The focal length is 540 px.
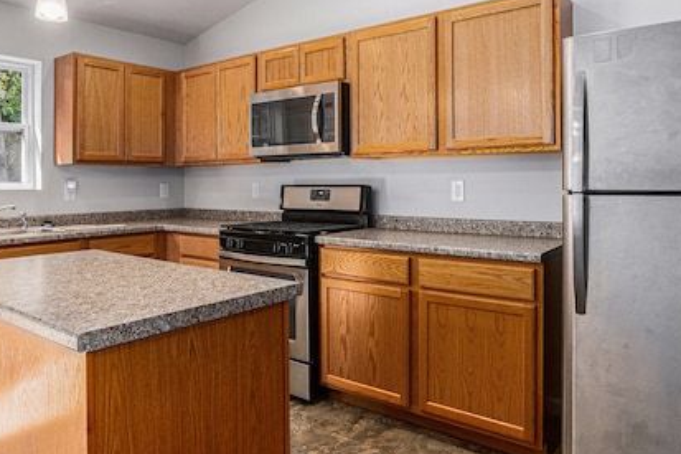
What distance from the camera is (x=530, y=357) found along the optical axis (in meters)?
2.36

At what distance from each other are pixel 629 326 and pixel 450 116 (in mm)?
1369

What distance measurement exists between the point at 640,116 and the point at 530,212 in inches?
44.4

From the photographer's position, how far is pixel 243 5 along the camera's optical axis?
13.7ft

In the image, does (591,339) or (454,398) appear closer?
(591,339)

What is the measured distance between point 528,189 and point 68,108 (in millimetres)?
3179

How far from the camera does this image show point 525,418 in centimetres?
240

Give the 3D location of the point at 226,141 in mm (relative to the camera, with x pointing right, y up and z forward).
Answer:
(-854, 653, 4003)

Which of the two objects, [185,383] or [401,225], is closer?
[185,383]

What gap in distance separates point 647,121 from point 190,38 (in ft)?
12.9

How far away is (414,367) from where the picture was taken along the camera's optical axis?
274 cm

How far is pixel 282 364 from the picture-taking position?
4.85 feet

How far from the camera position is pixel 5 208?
3.59 meters

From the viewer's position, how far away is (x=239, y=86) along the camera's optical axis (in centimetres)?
388

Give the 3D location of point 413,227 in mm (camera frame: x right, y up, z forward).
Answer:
(455, 8, 3354)

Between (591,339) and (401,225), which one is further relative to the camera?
(401,225)

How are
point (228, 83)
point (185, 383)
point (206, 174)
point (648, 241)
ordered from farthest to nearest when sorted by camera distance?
point (206, 174) > point (228, 83) > point (648, 241) > point (185, 383)

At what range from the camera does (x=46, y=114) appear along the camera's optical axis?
12.9 ft

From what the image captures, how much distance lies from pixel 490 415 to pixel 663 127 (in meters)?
1.44

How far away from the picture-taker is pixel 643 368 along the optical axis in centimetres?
189

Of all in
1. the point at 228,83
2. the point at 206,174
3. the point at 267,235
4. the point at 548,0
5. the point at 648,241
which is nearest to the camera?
the point at 648,241

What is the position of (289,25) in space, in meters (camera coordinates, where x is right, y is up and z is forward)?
(-0.38, 1.52, 3.91)

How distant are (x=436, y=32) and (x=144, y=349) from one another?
2.33 m
